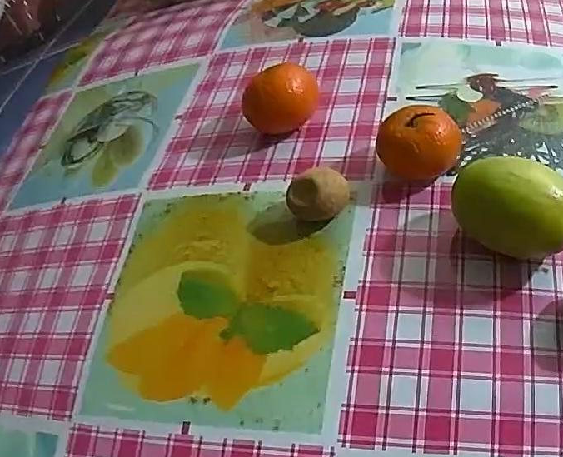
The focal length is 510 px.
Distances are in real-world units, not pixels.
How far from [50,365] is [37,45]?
1.374ft

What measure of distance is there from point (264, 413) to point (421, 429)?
5.9 cm

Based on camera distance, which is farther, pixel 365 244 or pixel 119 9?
pixel 119 9

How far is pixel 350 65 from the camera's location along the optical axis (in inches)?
11.88

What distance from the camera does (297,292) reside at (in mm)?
212

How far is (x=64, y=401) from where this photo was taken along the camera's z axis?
8.45 inches

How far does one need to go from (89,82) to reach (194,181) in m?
0.19

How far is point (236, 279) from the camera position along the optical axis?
226mm

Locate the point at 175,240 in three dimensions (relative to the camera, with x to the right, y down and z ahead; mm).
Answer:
(-52, 4, 251)

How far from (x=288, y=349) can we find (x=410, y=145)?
0.326 feet

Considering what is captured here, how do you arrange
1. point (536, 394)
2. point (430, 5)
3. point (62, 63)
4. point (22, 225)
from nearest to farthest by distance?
point (536, 394)
point (22, 225)
point (430, 5)
point (62, 63)

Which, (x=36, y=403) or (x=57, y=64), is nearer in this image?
(x=36, y=403)

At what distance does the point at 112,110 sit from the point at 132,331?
7.37 inches

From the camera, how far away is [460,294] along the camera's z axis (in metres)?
0.19

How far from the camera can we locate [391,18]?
0.32 metres

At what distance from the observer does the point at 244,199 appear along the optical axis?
0.25m

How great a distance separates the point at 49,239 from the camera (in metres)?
0.28

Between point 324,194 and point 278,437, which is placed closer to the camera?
point 278,437

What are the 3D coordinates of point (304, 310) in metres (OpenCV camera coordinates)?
(0.009, 0.033, 0.206)

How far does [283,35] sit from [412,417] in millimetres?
270

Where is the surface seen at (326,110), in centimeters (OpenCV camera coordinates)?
(2.2, -6.6, 28.0)

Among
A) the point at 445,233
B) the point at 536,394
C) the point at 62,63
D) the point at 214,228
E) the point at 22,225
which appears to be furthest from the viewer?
the point at 62,63

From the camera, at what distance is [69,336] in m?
0.24
